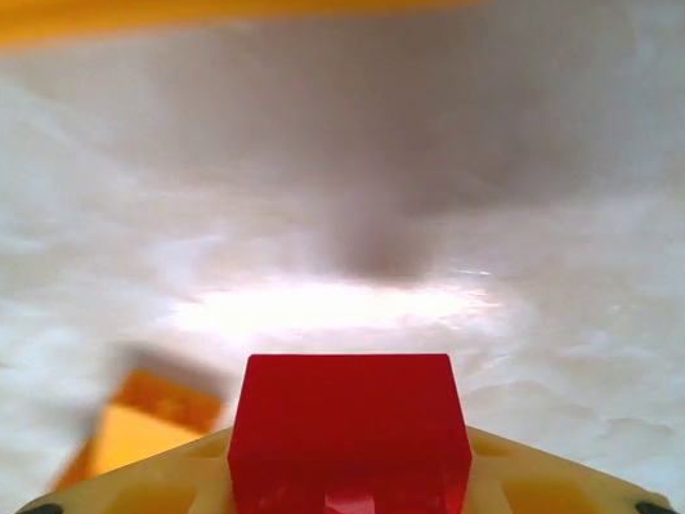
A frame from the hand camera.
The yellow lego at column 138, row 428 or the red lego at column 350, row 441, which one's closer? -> the red lego
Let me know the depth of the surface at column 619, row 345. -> around 0.131 meters
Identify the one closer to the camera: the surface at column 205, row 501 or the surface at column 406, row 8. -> the surface at column 205, row 501
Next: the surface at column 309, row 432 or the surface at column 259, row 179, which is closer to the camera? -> the surface at column 309, row 432
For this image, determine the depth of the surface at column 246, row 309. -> around 0.140 meters
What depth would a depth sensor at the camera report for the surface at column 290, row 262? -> around 0.131 meters
